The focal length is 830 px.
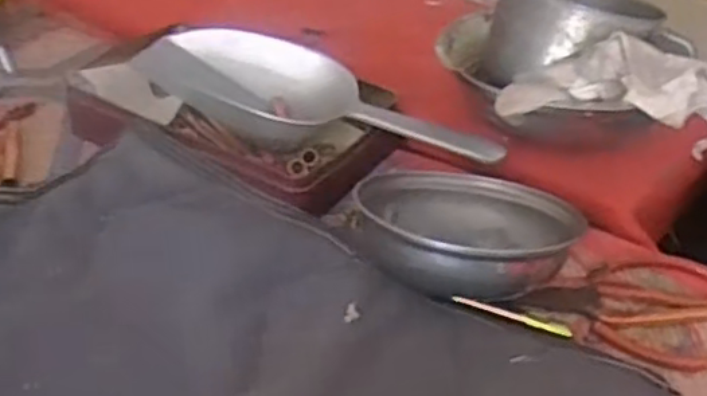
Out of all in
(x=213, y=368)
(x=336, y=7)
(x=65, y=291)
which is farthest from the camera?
(x=336, y=7)

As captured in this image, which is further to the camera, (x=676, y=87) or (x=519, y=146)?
(x=519, y=146)

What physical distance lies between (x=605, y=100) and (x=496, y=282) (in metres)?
0.17

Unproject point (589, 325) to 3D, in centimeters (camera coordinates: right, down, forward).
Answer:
(15.0, 8.1, 52.8)

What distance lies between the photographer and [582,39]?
60.5 cm

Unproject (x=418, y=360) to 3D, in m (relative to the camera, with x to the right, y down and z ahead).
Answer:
(0.037, 0.093, 0.472)

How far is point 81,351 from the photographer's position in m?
0.49

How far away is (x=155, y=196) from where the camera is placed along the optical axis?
0.60 m

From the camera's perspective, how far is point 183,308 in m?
0.52

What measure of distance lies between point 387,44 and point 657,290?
0.36 metres

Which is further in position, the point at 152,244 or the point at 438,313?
the point at 152,244

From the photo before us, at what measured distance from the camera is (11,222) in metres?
0.58

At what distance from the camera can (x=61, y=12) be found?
878 mm

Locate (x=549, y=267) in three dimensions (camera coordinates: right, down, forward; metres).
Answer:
(0.123, 0.044, 0.522)

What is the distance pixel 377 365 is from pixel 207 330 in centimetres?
11.2

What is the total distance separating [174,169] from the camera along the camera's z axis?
24.48 inches

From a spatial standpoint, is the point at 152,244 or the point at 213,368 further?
the point at 152,244

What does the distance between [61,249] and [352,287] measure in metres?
0.20

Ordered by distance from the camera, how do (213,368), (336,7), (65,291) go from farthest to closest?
(336,7)
(65,291)
(213,368)

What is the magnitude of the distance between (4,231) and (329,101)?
268mm

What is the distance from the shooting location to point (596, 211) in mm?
614

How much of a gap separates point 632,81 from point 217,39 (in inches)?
13.37

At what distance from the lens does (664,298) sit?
0.54 metres
